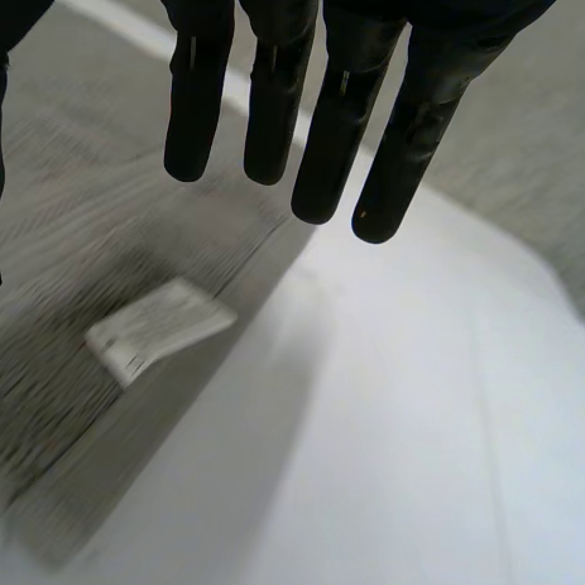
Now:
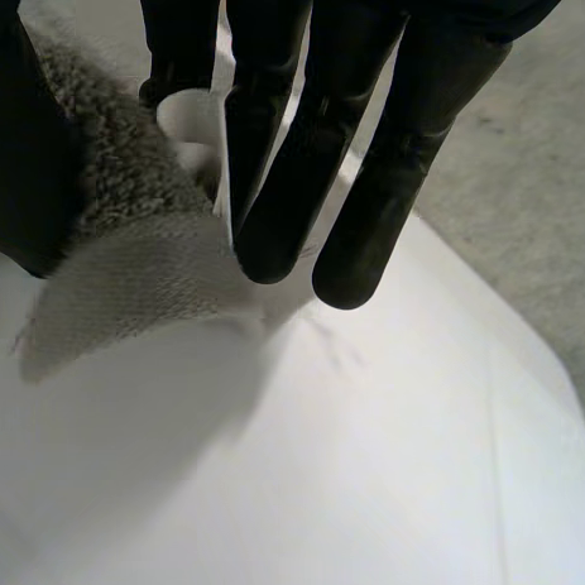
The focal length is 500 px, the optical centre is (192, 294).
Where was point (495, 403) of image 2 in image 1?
[475, 306]
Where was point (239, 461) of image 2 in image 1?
[254, 376]
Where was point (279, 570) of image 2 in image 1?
[298, 442]
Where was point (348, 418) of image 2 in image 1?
[338, 336]
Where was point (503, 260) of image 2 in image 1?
[472, 183]
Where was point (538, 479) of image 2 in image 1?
[520, 358]
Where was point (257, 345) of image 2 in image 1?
[252, 295]
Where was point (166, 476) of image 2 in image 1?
[201, 392]
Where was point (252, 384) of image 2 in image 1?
[253, 323]
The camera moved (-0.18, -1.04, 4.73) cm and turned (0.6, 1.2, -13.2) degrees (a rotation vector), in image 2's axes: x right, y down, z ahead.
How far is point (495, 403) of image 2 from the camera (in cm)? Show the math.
In image 1: (475, 306)
Lens distortion: small
Corrected for the turn = (475, 306) rotated by (-0.6, -1.2, 13.2) degrees = (451, 373)
Disparity in x = 451 - 495 = -44 px
Pixels from centre = 451 - 192 = 259 px
Depth = (focal length · move right - pixels from centre · move ahead) / disparity = (500 · (-0.18) - 259 · 4.73) / (-44) = (-90 - 1225.07) / (-44) = -1315.07 / (-44) = 29.9 cm
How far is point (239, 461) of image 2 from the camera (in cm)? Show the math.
In image 1: (254, 376)
Lens distortion: small
Corrected for the turn = (254, 376) rotated by (-0.6, -1.2, 13.2) degrees = (223, 392)
Disparity in y = 392 - 461 = -69 px
Pixels from centre = 392 - 294 = 98 px
Depth = (focal length · move down - pixels from centre · move ahead) / disparity = (500 · (-1.04) - 98 · 4.73) / (-69) = (-520 - 463.54) / (-69) = -983.54 / (-69) = 14.3 cm
